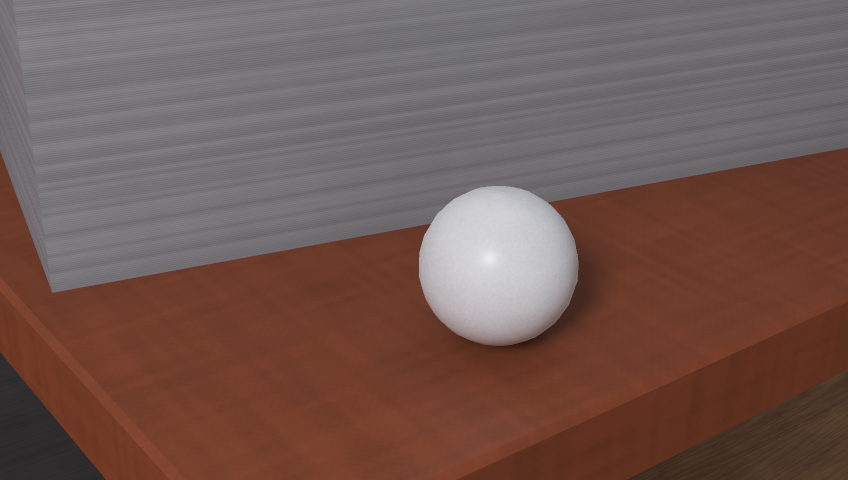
the ball at [498, 265] to the spot at [807, 67] straight line: 19 centimetres.
depth to the spot at [584, 287]: 38 centimetres.
the spot at [406, 262] distance to camera: 39 centimetres.
the spot at [7, 131] depth value: 42 centimetres.
the spot at [589, 24]–the spot at [584, 287] distance: 9 centimetres.
the ball at [498, 265] depth from viewpoint: 33 centimetres.
farther of the spot at [326, 11] and the spot at [271, 420]: The spot at [326, 11].
